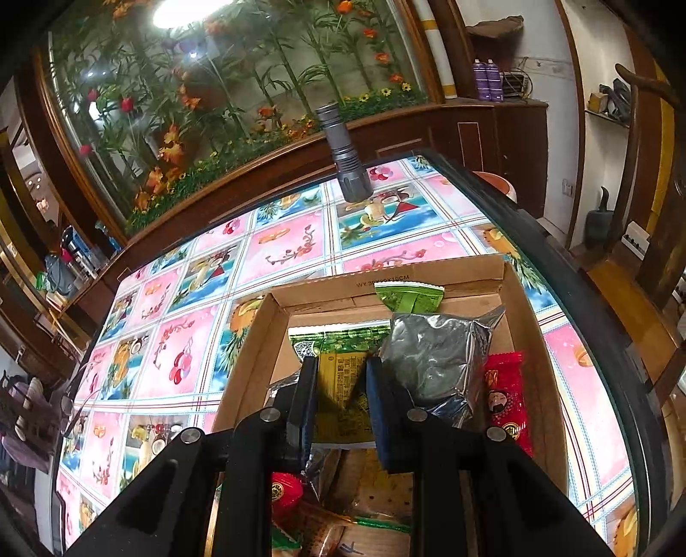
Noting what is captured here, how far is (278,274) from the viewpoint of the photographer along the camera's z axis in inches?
12.31

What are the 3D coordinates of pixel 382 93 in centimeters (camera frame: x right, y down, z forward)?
(20.0, -92.7, 92.9)

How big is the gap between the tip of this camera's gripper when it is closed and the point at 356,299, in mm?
102

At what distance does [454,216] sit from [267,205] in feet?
1.122

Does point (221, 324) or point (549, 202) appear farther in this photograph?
point (549, 202)

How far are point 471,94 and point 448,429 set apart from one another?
1470 mm

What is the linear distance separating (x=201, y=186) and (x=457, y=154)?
1.258m

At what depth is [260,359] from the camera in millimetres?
209

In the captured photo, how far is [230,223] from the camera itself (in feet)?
1.562

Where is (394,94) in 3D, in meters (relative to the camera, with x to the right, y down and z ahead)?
(0.255, -0.919, 0.925)

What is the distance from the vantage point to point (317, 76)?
2.877ft

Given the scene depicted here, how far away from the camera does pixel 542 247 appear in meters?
0.204

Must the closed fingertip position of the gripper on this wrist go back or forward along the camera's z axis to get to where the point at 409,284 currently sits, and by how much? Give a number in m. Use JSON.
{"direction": "forward", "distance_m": 0.057}

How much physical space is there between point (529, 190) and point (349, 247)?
1.432 meters

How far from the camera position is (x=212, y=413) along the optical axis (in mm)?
204

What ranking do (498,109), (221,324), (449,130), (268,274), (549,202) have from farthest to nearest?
(549,202) > (449,130) > (498,109) > (268,274) > (221,324)

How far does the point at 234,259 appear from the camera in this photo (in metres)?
0.389

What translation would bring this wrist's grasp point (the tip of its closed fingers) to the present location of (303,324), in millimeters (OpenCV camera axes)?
(-34, -10, 113)

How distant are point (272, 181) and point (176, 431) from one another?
111.2 centimetres

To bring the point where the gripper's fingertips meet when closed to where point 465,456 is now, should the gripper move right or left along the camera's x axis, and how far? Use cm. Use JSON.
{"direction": "right", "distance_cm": 3.5}

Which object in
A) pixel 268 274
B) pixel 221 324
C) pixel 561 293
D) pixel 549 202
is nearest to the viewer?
pixel 561 293

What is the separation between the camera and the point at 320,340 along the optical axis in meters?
0.121

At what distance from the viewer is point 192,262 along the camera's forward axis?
439mm

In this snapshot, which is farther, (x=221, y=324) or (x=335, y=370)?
(x=221, y=324)

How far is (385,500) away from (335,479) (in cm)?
3.5

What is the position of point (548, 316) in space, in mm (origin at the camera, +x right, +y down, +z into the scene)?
(167, 16, 161)

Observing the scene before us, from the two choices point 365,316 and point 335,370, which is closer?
point 335,370
